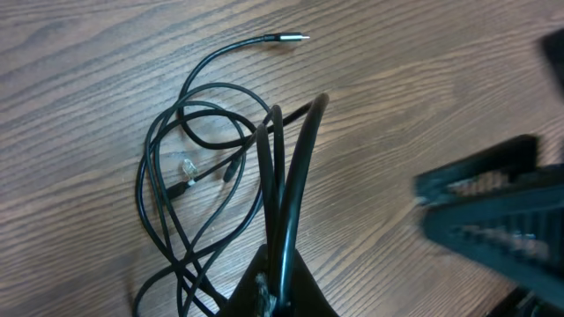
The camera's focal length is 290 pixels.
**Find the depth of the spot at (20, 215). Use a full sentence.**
The range from the camera to the spot at (20, 215) is 0.209 m.

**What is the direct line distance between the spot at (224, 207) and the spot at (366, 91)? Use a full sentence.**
The distance separating the spot at (224, 207) and the spot at (366, 91) is roughly 0.207 m.

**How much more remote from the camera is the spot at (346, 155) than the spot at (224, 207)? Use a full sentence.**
The depth gap between the spot at (224, 207) and the farther spot at (346, 155) is 0.055 m.

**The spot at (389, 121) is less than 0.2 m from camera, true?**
No.

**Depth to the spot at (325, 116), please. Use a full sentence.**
The picture puts the spot at (325, 116) at a depth of 0.311 m.

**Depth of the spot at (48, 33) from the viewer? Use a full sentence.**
The spot at (48, 33) has a depth from the camera of 0.220 m.

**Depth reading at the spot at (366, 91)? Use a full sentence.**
The distance between the camera and the spot at (366, 91) comes out to 0.334 m.

